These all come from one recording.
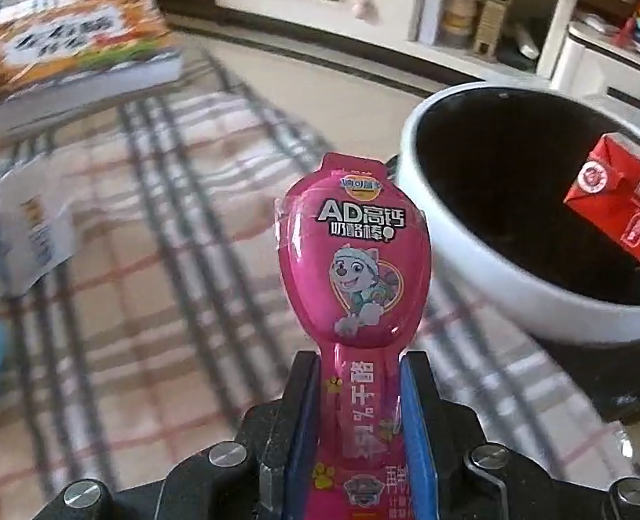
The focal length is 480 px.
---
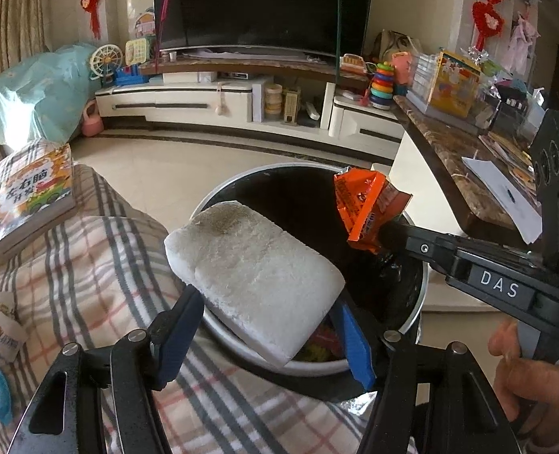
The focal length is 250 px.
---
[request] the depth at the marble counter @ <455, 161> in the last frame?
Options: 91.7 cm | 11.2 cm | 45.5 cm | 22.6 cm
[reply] 45.5 cm
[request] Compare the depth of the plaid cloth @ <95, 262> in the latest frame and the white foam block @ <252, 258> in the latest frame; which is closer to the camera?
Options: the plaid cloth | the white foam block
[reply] the white foam block
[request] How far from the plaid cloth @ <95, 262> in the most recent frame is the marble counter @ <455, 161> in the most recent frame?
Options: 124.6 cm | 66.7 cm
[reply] 66.7 cm
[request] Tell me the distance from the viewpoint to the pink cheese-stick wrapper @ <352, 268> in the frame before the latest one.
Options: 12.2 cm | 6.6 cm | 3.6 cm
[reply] 12.2 cm
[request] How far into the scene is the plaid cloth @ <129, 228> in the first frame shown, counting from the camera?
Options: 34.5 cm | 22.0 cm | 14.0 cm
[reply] 22.0 cm
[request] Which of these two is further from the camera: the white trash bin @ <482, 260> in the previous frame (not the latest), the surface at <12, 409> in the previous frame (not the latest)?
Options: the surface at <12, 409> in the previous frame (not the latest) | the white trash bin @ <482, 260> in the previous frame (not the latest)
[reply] the white trash bin @ <482, 260> in the previous frame (not the latest)
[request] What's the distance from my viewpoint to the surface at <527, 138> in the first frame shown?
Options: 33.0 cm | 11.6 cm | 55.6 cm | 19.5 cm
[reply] 33.0 cm
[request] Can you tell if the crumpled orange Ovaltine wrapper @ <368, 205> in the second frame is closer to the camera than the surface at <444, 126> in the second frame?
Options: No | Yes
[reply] Yes
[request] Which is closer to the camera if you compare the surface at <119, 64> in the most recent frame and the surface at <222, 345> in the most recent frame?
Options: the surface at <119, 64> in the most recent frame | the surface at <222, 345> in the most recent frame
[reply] the surface at <222, 345> in the most recent frame
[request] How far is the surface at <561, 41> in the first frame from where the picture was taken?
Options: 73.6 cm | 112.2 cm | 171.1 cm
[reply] 112.2 cm
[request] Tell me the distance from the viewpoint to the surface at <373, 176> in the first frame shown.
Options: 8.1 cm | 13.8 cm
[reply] 13.8 cm
